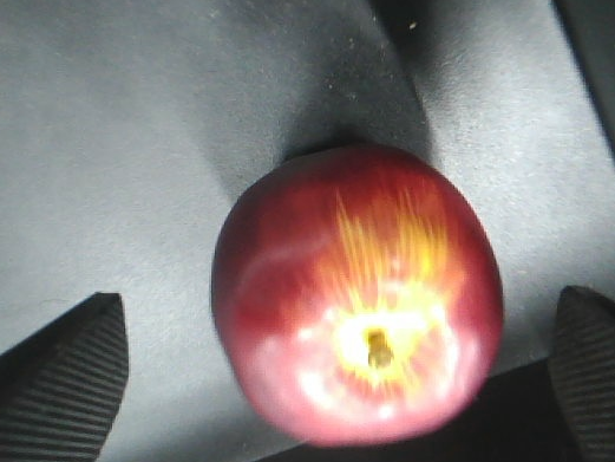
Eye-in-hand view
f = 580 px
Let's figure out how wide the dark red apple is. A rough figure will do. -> 65 mm
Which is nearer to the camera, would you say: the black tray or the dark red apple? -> the dark red apple
